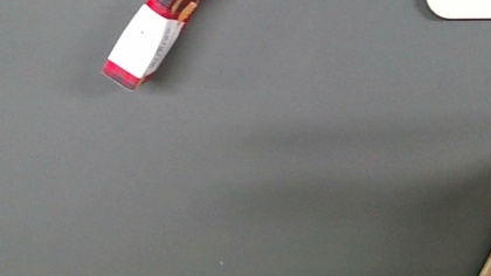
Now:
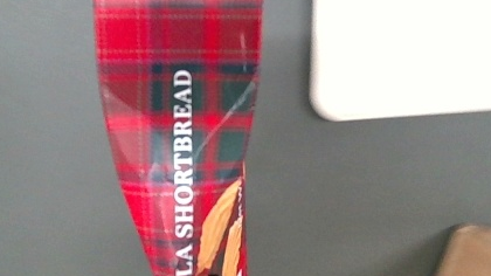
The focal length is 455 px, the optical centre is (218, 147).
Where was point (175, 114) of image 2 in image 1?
out of view
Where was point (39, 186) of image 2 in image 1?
[191, 56]
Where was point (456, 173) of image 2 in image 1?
out of view
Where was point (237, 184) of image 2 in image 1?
moved
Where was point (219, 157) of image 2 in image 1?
moved
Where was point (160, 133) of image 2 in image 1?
out of view
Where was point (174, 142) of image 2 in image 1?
out of view
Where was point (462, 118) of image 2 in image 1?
out of view
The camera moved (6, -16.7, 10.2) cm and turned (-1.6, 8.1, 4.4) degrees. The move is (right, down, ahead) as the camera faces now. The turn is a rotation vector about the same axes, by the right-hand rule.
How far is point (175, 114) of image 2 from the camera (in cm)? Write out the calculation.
Match in image 1: out of view, so can't triangulate
Depth by eye ≈ 10.6 cm
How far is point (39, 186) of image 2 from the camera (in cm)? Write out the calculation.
Match in image 1: (191, 56)
Lens distortion: small
Corrected for the turn = (191, 56) rotated by (1.6, -8.1, -4.4) degrees = (118, 46)
Shift in y = 46 - 186 = -140 px
Pixels from centre = 46 - 147 = -101 px
Depth = (focal length * move down - pixels from centre * move ahead) / shift = (455 * (-16.7) - (-101) * 10.2) / (-140) = (-7598.5 - (-1030.2)) / (-140) = -6568.3 / (-140) = 46.9 cm
